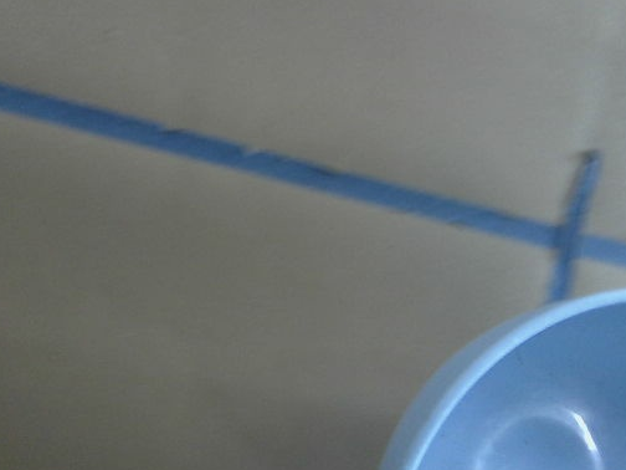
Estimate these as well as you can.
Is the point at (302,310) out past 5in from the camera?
yes
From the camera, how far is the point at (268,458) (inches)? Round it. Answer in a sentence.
The estimated depth of the point at (268,458) from the camera is 9in.
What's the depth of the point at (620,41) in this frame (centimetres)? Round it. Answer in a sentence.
The estimated depth of the point at (620,41) from the camera is 26cm.
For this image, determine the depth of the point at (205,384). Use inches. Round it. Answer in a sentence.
From where the picture was taken, the point at (205,384) is about 9in away.
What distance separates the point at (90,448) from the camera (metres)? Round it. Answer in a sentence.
The camera is separated from the point at (90,448) by 0.23m.
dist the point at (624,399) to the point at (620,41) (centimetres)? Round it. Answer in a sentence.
The estimated distance from the point at (620,41) to the point at (624,399) is 17cm.
